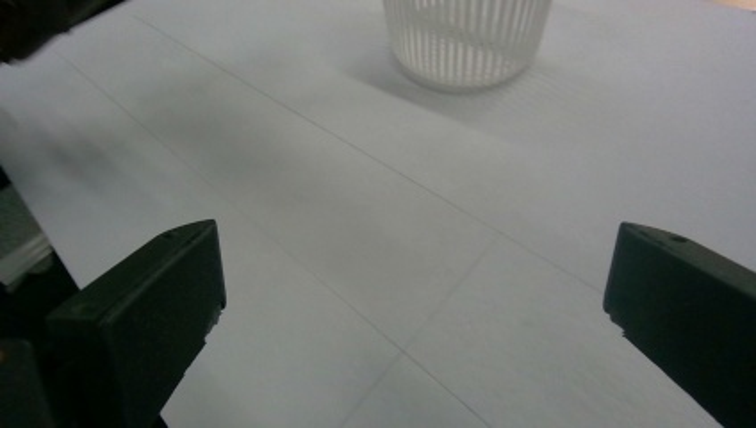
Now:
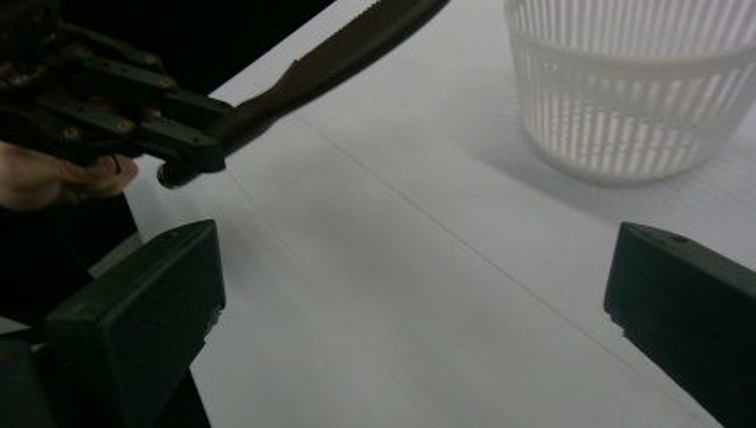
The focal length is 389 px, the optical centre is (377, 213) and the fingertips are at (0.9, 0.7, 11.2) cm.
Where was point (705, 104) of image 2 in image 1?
[514, 32]
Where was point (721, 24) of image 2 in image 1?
out of view
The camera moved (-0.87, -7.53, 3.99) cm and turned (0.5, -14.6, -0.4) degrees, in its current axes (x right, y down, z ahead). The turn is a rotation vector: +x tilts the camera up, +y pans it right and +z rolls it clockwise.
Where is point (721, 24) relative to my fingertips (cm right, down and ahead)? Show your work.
Match in image 1: out of view, so can't triangulate
Depth by eye: about 21.2 cm
Right of the camera: about 18.9 cm
Down from the camera: about -10.4 cm
From the fingertips = (right, down, depth) - fingertips = (18.9, -10.4, 21.2) - (0.9, 0.7, 11.2) = (18.0, -11.1, 10.0) cm
Between the fingers? no
